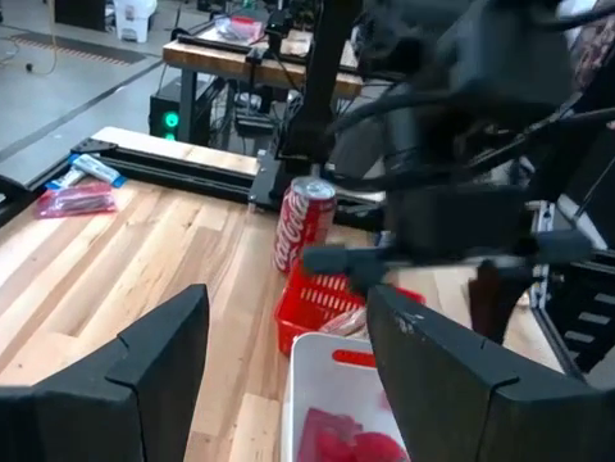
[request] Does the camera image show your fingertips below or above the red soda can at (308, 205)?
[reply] below
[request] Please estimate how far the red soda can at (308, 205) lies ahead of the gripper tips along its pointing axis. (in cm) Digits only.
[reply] 37.3
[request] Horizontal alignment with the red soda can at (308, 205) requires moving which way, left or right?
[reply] right
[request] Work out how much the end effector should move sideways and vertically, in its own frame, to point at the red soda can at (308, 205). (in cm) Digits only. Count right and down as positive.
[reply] 5.1, 7.9
